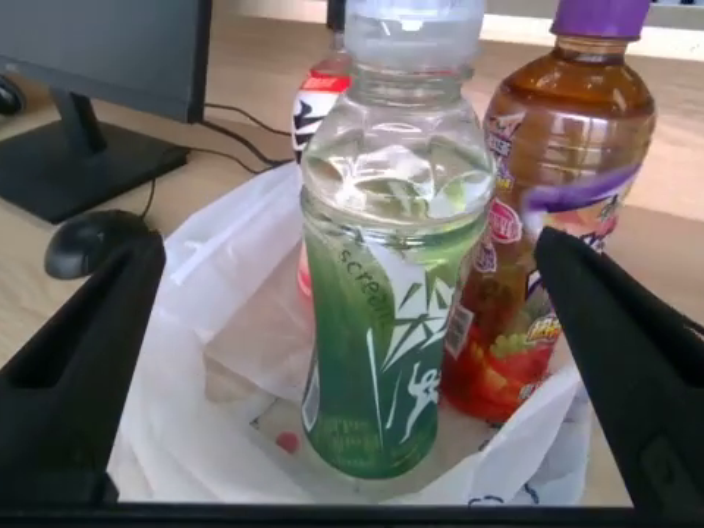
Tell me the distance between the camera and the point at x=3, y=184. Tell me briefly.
Maybe 18.8 in.
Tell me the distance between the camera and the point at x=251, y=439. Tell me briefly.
Maybe 9.9 in.
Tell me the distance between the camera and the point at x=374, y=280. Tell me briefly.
Maybe 6.2 in.
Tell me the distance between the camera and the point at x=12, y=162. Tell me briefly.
Maybe 20.4 in.
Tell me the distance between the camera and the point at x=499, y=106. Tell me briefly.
Maybe 7.9 in.
